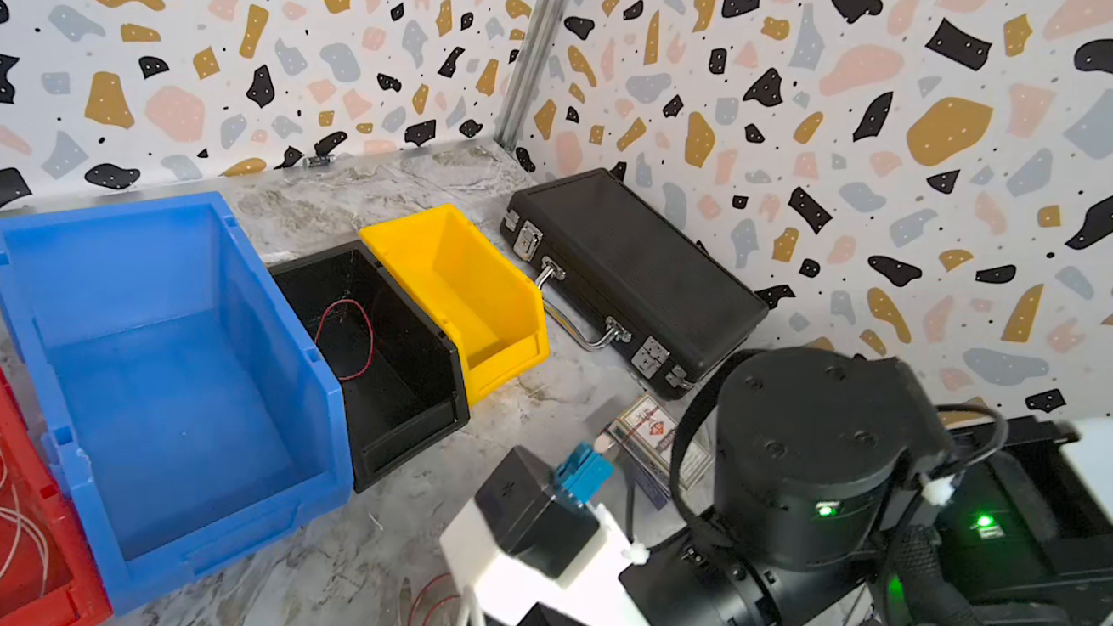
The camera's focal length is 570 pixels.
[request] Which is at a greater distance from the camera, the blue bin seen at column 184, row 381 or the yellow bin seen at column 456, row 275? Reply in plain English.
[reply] In terms of distance to the camera, between the blue bin seen at column 184, row 381 and the yellow bin seen at column 456, row 275 the larger belongs to the yellow bin.
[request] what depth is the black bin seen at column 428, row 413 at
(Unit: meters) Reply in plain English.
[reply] In this image, the depth of the black bin seen at column 428, row 413 is roughly 0.462 metres.
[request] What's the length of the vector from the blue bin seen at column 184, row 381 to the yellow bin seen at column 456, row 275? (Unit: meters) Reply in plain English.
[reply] The yellow bin seen at column 456, row 275 lies at a distance from the blue bin seen at column 184, row 381 of about 0.277 metres.
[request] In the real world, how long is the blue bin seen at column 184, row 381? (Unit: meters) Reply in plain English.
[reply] The object referred to as the blue bin seen at column 184, row 381 is roughly 0.246 metres long.
